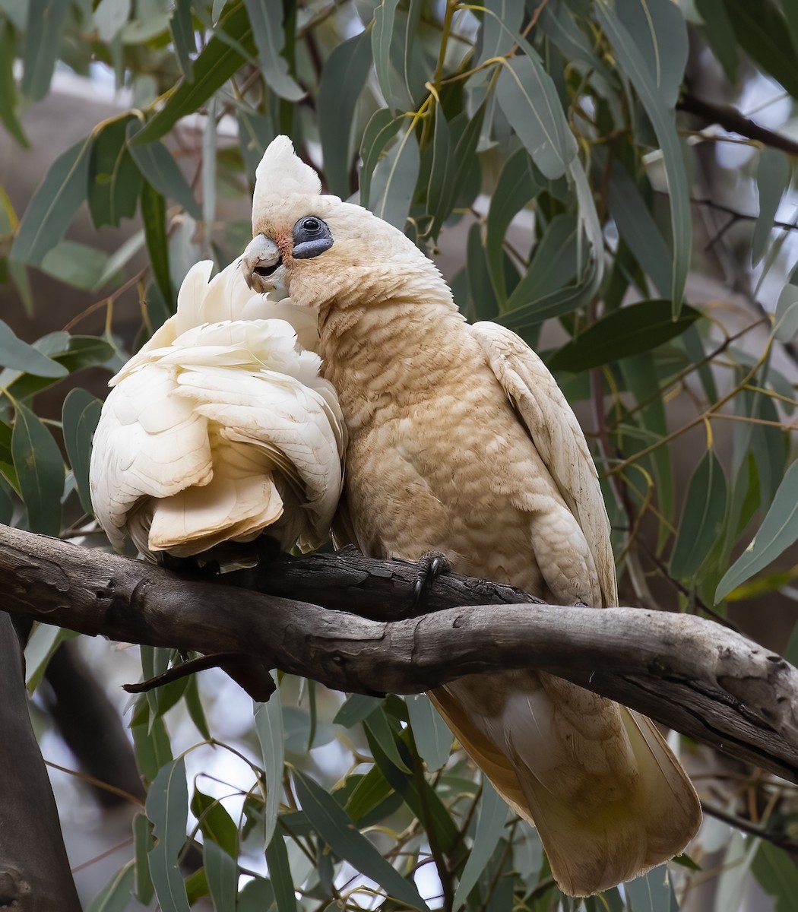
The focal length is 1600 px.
The length of the corella bird located at (477, 509) is what, in inches? Leave out the unit.
15
Camera distance of the corella bird located at (477, 509), in inches? Leave out the unit.
28
